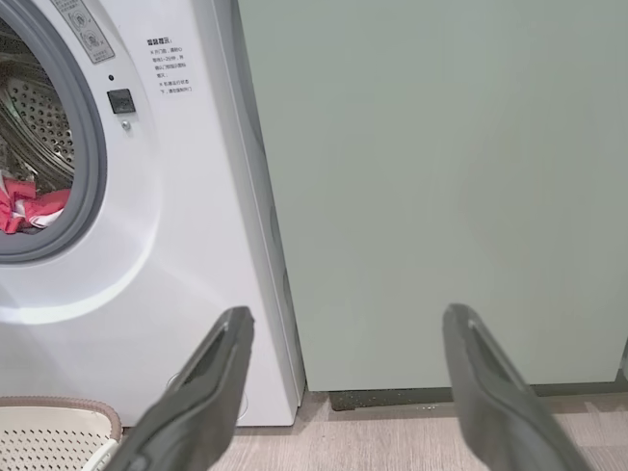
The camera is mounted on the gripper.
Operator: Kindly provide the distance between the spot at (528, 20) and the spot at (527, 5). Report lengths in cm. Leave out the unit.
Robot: 1.3
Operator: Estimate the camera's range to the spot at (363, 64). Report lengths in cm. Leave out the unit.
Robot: 45.5
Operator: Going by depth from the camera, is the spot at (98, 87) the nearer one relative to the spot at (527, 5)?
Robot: no
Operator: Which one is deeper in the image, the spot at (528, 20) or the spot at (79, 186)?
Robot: spot at (79, 186)
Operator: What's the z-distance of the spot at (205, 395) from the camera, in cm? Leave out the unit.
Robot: 8.1
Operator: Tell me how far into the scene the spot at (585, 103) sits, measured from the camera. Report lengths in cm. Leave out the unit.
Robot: 44.9
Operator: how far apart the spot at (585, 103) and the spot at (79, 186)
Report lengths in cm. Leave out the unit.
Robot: 54.0
